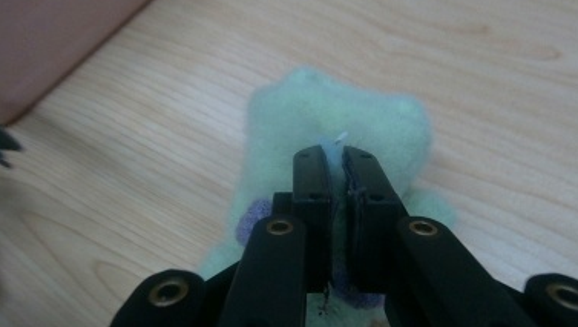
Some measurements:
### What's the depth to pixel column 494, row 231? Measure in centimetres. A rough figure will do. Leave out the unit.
15

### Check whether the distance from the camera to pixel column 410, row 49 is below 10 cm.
no

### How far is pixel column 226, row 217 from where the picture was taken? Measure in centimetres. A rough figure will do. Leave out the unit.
16

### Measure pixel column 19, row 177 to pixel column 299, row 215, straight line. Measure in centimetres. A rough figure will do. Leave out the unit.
17

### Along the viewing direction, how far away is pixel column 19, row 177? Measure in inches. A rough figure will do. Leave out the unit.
7

